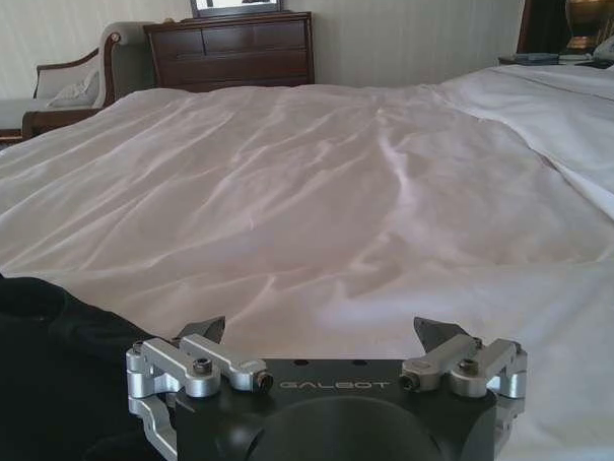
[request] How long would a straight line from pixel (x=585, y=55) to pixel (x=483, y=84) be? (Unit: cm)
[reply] It's about 110.2 cm.
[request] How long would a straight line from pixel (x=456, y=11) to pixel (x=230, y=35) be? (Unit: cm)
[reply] It's about 169.0 cm.
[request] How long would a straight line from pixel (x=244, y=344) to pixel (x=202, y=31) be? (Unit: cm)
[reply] It's about 287.4 cm.
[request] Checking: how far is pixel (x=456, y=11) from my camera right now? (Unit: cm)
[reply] Close to 298.3 cm.
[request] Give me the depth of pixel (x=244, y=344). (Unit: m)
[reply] That's 0.314 m.
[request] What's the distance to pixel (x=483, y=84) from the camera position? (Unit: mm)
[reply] It's roughly 1046 mm from the lens.
